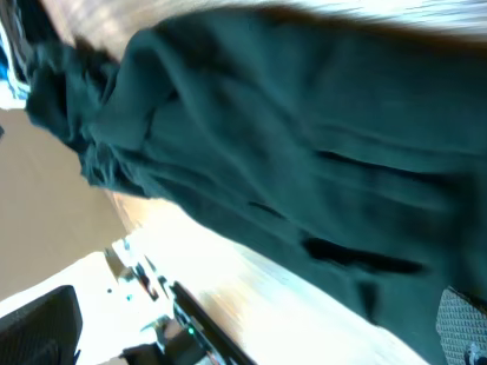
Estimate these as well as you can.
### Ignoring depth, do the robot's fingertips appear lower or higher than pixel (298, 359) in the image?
higher

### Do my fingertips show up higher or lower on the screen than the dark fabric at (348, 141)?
lower

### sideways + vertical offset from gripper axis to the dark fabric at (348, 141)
right 2.4 centimeters / up 3.0 centimeters

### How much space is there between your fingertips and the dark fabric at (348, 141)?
5.2 centimeters

